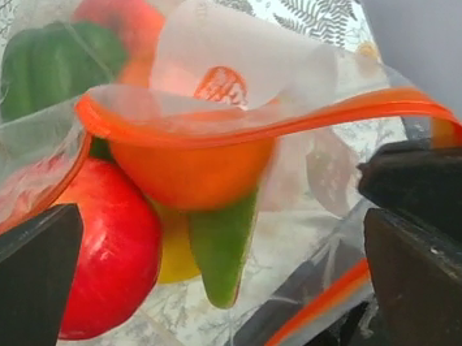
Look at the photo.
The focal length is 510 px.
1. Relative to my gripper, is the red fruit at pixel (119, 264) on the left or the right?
left
